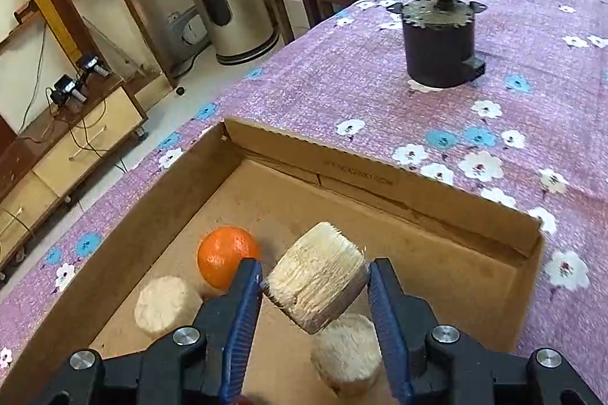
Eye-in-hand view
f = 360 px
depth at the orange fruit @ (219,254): 17.5 cm
